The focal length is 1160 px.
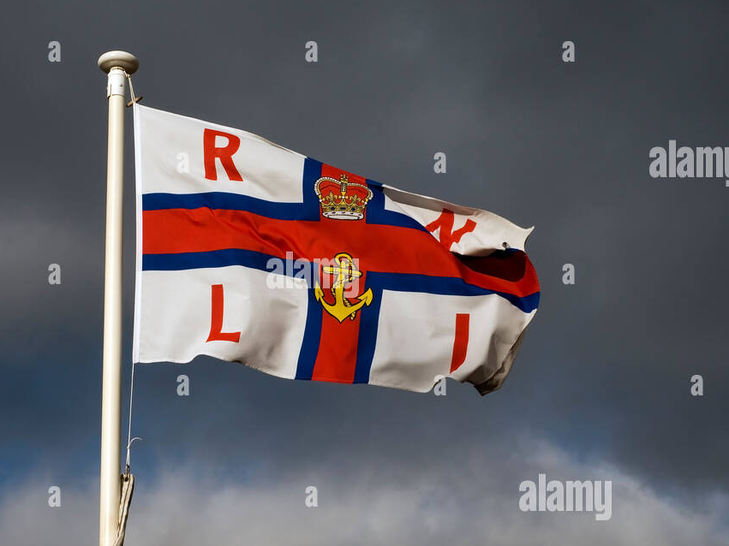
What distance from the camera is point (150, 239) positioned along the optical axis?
550 inches

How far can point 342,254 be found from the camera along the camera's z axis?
634 inches

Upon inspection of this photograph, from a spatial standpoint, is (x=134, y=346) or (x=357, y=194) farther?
(x=357, y=194)

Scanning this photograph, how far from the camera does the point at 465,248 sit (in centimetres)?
1749

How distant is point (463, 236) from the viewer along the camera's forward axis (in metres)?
17.6

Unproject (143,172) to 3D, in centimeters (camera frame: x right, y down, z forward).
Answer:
(-272, -124, 1421)

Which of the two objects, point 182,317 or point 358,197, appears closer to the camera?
point 182,317

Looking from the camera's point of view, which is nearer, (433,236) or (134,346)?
(134,346)

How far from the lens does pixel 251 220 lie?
15.2 meters

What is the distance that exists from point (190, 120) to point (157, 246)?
1836 mm

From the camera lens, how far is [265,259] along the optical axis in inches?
596

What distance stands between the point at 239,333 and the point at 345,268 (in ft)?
7.59

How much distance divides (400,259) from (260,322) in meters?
2.87

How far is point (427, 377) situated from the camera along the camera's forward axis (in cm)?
1626

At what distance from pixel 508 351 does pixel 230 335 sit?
5.09 metres

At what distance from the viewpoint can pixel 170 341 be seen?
44.7 ft

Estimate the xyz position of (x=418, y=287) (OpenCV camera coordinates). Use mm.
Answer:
(767, 214, 16554)

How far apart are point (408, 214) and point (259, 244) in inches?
113

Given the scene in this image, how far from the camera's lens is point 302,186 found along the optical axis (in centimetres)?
1595

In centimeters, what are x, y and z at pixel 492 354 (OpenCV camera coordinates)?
(190, 121, 1724)

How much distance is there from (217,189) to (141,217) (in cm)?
132
